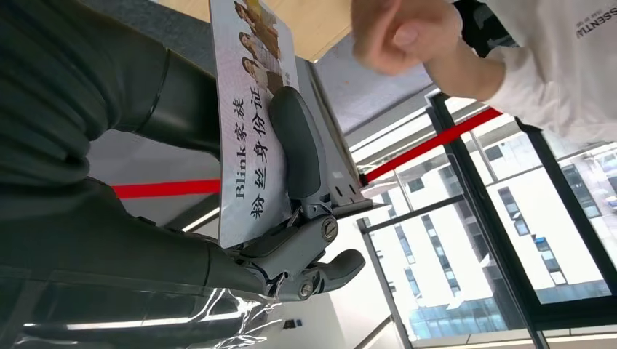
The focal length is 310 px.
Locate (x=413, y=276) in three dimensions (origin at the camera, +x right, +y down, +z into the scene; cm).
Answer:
(127.3, 117.7, 374.5)

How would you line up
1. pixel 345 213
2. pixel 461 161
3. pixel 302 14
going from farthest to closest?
pixel 461 161 > pixel 345 213 > pixel 302 14

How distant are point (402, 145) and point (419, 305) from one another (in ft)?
6.389

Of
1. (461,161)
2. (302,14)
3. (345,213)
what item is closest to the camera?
(302,14)

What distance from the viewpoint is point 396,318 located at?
3.748 metres

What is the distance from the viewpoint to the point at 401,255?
3.830m

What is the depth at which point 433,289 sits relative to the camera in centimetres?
362.9

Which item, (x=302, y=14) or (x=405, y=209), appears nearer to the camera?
(x=302, y=14)

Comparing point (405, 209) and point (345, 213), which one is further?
point (405, 209)

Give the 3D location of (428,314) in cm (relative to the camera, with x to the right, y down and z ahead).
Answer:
(141.5, 159.4, 365.1)

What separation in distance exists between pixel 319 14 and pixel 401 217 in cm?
362.4

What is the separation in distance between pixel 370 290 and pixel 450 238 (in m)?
1.086

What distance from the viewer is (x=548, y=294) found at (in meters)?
2.809

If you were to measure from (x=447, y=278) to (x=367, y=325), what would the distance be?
1073 millimetres

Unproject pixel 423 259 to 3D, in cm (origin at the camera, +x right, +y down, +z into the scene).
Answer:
(137.6, 95.4, 369.4)

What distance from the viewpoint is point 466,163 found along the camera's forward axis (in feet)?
10.157

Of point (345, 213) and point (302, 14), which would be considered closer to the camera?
point (302, 14)

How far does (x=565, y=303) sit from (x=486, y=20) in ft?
9.635

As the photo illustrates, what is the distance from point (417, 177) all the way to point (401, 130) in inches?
23.60

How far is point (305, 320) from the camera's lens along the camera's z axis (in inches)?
126.07

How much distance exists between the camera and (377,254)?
13.093ft

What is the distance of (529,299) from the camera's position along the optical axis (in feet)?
9.207

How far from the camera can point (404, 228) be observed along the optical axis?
3.841 metres
